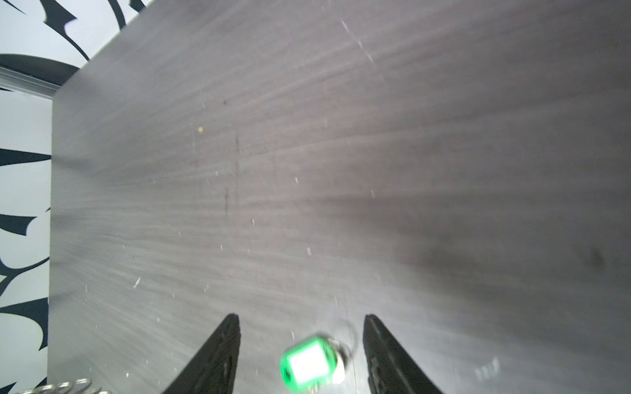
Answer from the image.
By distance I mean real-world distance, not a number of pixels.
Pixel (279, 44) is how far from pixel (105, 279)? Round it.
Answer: 15 inches
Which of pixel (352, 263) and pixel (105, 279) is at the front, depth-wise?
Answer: pixel (352, 263)
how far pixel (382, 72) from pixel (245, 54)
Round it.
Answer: 5 inches
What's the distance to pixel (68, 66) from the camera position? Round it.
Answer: 18 inches
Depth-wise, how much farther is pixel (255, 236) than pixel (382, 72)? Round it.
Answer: 2 inches
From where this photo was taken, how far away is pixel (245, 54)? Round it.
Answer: 7 inches
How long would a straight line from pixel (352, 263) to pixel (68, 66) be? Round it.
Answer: 27 inches
